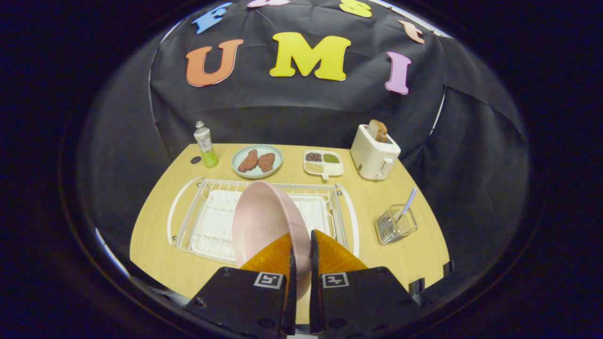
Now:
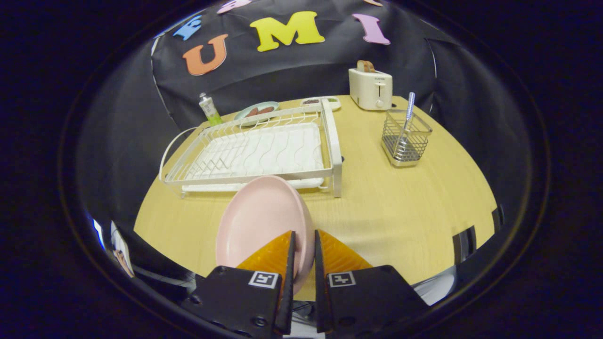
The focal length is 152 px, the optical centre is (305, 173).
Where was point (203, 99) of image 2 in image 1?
[200, 130]
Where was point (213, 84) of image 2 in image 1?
[209, 102]
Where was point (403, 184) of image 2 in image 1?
[383, 257]
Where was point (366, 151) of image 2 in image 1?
[361, 229]
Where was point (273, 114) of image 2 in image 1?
[284, 182]
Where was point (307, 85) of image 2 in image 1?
[309, 129]
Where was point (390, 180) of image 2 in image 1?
[375, 255]
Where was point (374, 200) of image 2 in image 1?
hidden
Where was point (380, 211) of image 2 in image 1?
hidden
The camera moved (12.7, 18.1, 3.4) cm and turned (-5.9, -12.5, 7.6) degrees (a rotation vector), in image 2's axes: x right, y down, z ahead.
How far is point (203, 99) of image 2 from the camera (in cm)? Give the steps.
Match in image 1: (200, 130)
Lens distortion: too large to triangulate
Depth ≈ 44.6 cm
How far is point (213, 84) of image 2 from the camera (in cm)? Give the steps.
Match in image 1: (209, 102)
Lens distortion: too large to triangulate
Depth ≈ 58.7 cm
